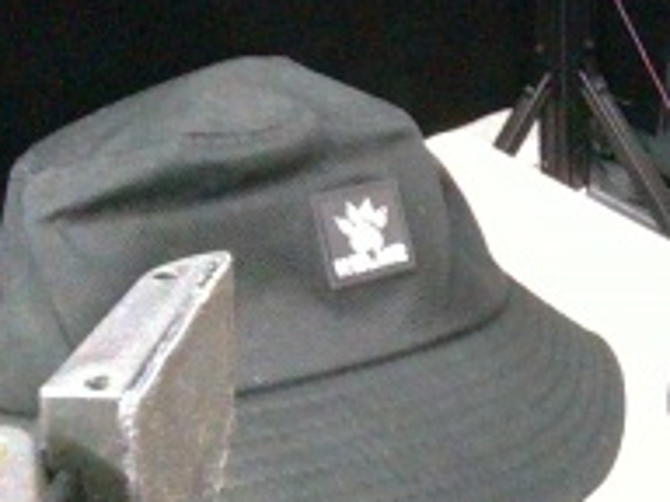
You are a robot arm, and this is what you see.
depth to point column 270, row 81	0.267 m
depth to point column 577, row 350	0.313 m
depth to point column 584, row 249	0.541 m
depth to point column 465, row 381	0.246 m
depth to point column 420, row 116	1.535 m
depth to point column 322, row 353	0.240 m
